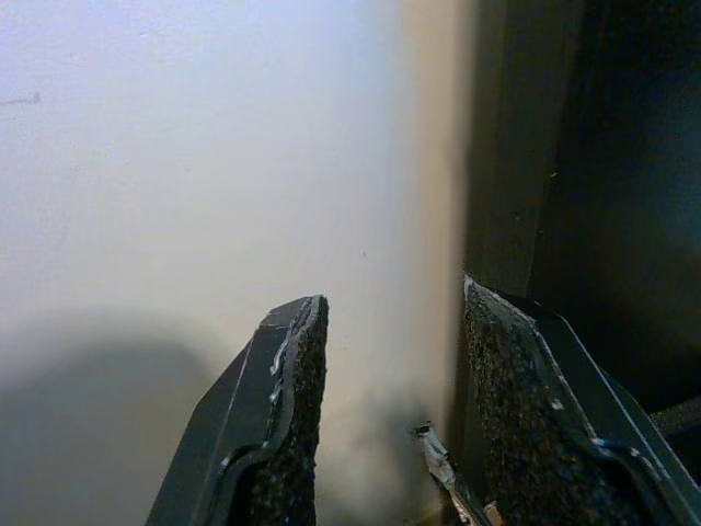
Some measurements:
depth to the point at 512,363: 7.7 cm.
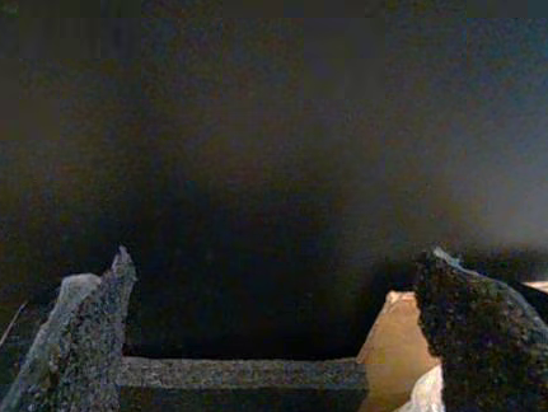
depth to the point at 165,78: 19.5 cm.
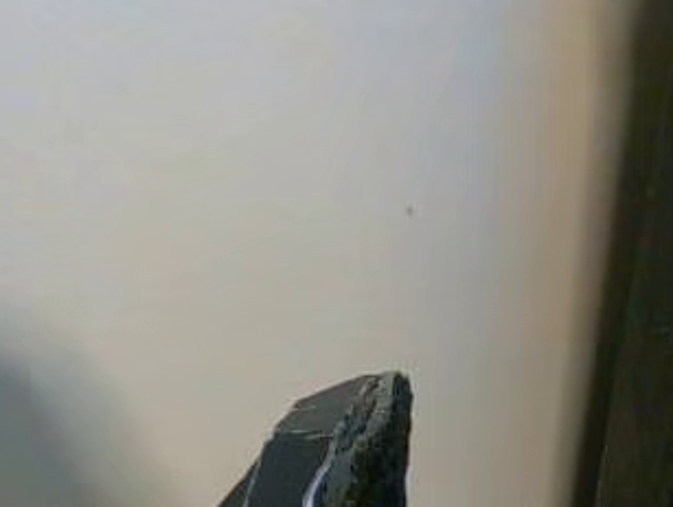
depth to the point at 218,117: 28.7 cm.
